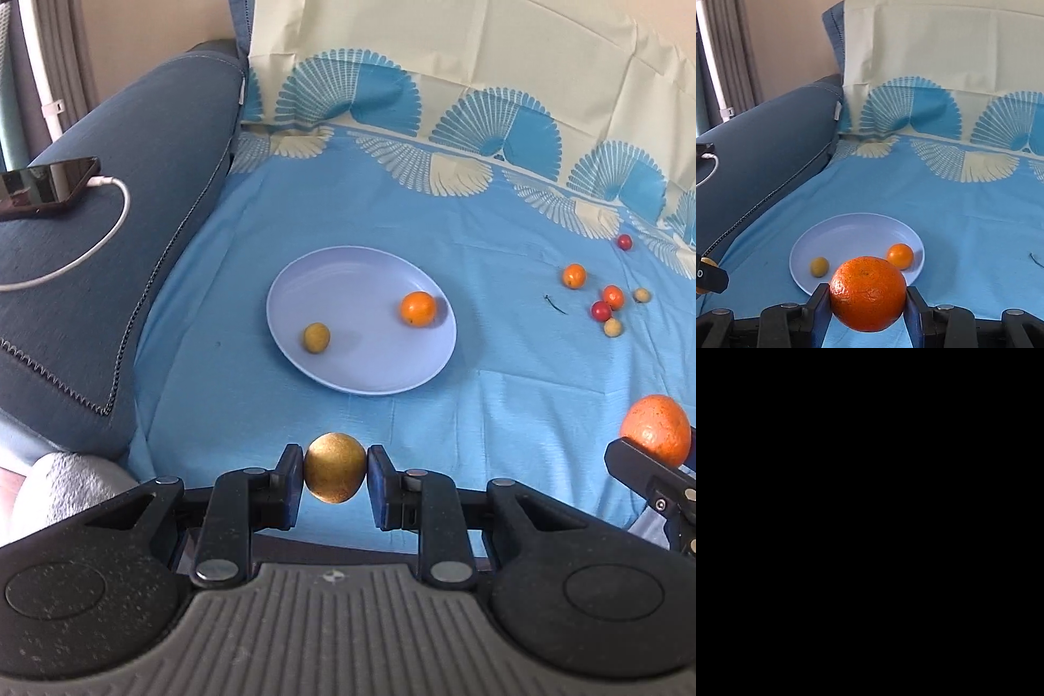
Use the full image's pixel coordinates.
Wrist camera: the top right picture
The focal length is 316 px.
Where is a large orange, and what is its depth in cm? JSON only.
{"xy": [868, 294], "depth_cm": 11.9}
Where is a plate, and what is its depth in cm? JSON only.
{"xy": [805, 256], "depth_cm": 47.7}
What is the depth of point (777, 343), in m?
0.074
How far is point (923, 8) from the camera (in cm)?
63.8
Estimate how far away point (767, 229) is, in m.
0.557
